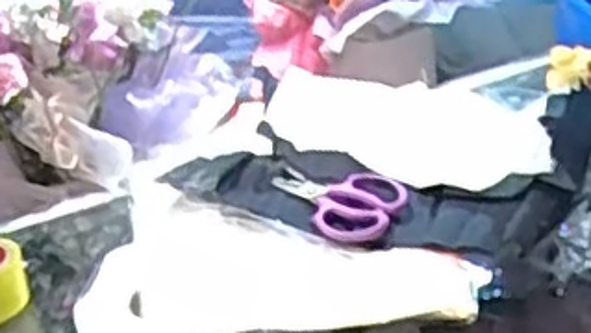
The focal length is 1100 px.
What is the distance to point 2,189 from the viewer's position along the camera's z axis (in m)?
1.385

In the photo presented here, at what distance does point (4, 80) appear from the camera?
1314 mm

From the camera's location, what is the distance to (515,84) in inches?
56.88

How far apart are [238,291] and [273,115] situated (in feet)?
0.705

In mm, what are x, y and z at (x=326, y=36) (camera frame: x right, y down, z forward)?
(50, -208, 1748)

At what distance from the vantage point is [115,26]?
1.377 metres

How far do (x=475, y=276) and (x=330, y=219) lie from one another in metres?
0.169

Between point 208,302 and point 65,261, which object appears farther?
point 65,261

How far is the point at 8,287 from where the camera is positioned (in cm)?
110.6

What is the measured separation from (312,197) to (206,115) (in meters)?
0.371

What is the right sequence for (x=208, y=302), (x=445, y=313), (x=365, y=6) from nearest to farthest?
(x=445, y=313), (x=208, y=302), (x=365, y=6)

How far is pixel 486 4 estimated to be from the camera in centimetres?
180.8

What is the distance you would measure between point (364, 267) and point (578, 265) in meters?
0.203

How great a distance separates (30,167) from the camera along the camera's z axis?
1402 mm

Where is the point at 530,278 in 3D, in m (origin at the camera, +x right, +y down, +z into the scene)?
(0.221, 0.105, 1.035)

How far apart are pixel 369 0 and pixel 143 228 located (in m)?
0.671

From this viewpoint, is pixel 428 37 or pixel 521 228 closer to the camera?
pixel 521 228

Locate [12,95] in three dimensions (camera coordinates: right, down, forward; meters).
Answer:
(-0.336, -0.085, 1.315)

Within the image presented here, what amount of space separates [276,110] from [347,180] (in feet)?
0.413

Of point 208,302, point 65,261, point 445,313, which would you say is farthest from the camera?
point 65,261

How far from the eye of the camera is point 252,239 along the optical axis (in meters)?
1.120

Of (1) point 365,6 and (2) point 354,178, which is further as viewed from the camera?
(1) point 365,6

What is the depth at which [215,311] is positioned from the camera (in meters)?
1.119
